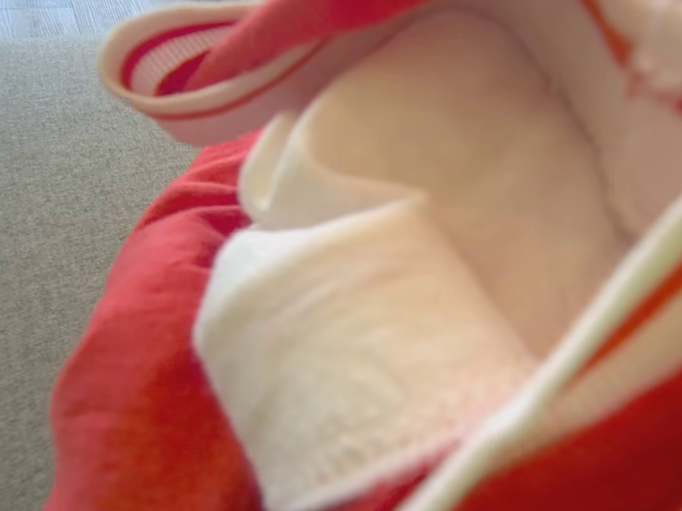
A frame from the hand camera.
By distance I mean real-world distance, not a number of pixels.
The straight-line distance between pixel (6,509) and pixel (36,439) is 2 inches.
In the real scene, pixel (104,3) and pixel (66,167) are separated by 17 inches, point to point.
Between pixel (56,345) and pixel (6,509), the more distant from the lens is pixel (56,345).
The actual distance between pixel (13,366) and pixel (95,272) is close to 5 inches.
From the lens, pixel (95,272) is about 23 inches away.
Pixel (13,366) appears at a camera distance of 20 inches.
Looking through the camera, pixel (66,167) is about 27 inches away.
